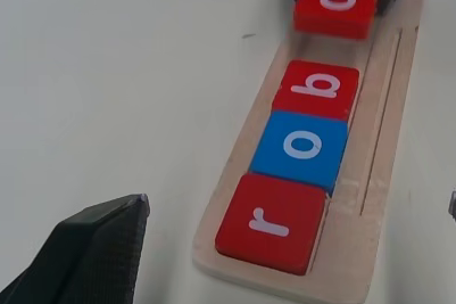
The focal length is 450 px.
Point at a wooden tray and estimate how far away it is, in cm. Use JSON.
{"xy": [337, 280], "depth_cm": 12.4}
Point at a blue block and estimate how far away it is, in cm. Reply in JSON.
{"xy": [301, 146], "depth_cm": 14.8}
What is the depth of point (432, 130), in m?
0.159
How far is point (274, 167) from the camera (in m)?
0.143
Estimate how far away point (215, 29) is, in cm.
21.2
